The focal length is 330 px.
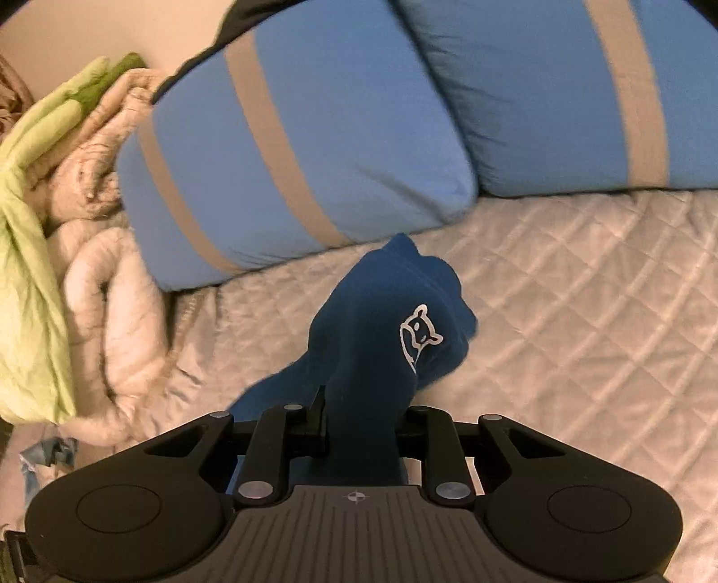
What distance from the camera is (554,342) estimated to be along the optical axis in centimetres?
23.0

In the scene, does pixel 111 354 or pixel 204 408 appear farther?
pixel 111 354

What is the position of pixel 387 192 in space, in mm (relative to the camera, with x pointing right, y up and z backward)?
(33, 130, -343)

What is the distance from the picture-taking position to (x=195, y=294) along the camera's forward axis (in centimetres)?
62.6

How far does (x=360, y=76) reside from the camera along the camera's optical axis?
274 mm

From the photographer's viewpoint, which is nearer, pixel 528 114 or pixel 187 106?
pixel 528 114

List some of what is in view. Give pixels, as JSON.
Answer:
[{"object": "blue garment", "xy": [386, 322]}]

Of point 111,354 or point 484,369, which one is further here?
point 111,354

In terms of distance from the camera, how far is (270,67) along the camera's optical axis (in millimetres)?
289

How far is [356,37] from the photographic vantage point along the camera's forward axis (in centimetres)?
25.5

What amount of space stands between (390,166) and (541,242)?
0.546 feet

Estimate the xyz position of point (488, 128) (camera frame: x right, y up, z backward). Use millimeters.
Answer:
(125, 175, -266)

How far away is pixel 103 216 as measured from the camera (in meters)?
0.514

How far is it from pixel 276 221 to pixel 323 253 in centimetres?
8.5

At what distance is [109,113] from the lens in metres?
0.497

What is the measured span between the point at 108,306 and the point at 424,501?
0.635 m

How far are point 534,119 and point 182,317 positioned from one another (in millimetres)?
620

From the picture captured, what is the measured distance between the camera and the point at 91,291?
1.460 ft
